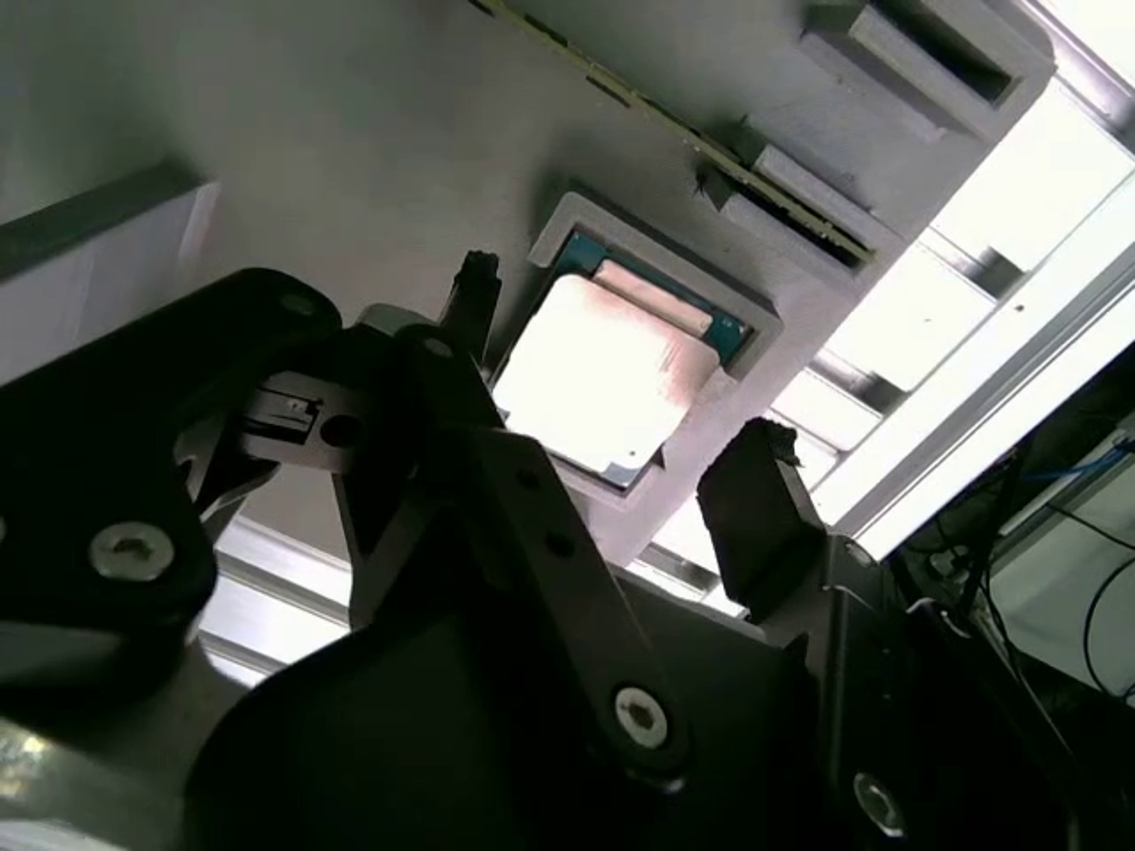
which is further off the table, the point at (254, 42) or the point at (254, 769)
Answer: point at (254, 769)
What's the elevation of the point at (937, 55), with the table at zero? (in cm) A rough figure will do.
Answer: 2
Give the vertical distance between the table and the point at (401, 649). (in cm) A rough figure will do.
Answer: 12
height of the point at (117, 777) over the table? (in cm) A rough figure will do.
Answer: 13
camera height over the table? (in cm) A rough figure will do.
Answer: 16
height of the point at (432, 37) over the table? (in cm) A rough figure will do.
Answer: 0
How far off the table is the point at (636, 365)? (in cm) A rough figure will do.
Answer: 2
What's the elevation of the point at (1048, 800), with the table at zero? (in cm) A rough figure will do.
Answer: 12
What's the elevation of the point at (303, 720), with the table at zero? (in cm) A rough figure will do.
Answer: 13
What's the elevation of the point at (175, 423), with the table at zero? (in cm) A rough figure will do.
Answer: 10
